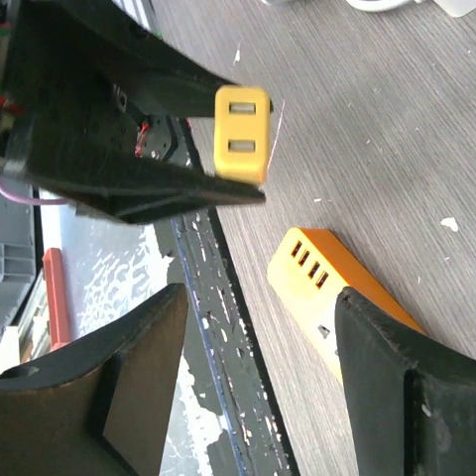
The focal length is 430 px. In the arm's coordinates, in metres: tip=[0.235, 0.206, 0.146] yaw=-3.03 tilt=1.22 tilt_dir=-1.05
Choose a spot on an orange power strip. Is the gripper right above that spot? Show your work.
Orange power strip: pixel (313, 267)
Going straight down, the gripper lands at: (443, 301)
Gap right in the image ≈ -0.073 m
Gap up in the image ≈ 0.024 m
Image right, in the arm's axes = (cos(yaw), sin(yaw)) = (cos(-3.03), sin(-3.03)) = (-0.994, -0.111)
Image up, in the arm's axes = (-sin(yaw), cos(yaw)) = (0.111, -0.994)
Move = gap right · image right + gap up · image up = -0.073 · (-0.994, -0.111) + 0.024 · (0.111, -0.994) = (0.075, -0.016) m
Target = tip + move = (0.235, 0.206) + (0.075, -0.016) = (0.310, 0.190) m
Distance to move = √(0.075² + (-0.016)²) = 0.077 m
Lined up (within 0.02 m)? 0.077 ≥ 0.02, so no
